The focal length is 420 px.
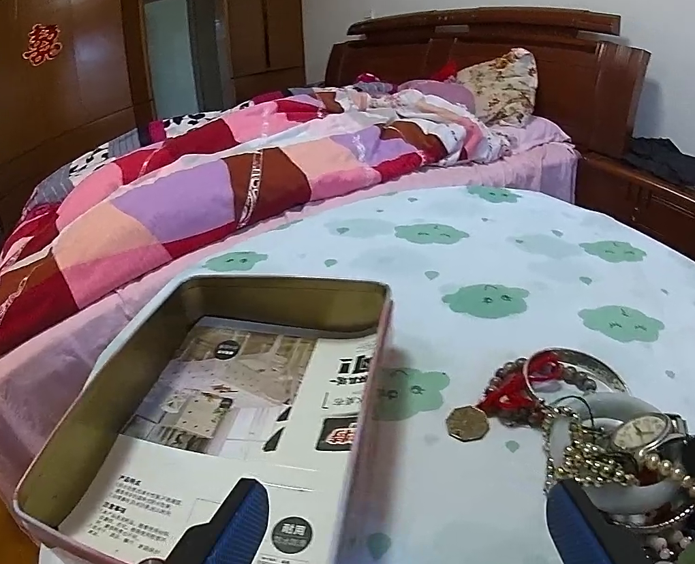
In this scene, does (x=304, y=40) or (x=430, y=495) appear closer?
(x=430, y=495)

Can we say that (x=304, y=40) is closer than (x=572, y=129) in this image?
No

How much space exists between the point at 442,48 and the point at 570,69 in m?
0.75

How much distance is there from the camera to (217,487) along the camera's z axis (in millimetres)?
183

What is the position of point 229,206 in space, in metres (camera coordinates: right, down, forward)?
(-0.247, -0.165, 0.849)

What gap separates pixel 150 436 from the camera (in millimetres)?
212

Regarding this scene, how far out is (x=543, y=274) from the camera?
331 mm

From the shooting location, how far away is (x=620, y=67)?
119.7cm

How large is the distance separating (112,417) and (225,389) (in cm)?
7.4

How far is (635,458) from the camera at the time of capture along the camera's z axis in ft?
0.45

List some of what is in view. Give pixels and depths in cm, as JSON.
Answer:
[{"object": "wristwatch", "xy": [646, 429], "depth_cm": 15.3}, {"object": "open tin box", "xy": [210, 419], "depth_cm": 22.4}, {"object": "patchwork quilt", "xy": [238, 188], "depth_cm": 86.9}, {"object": "wooden nightstand", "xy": [653, 201], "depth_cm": 112.9}, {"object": "coin", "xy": [467, 422], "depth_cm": 21.0}]

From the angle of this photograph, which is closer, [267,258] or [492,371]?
[492,371]

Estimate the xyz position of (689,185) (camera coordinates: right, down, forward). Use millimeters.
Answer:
(1127, -410, 1063)

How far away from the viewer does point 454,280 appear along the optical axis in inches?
13.23

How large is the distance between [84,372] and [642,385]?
2.695ft

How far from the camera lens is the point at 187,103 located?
354.7 cm

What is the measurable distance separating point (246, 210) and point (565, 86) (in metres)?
1.34

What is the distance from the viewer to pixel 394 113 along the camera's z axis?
1.38 m
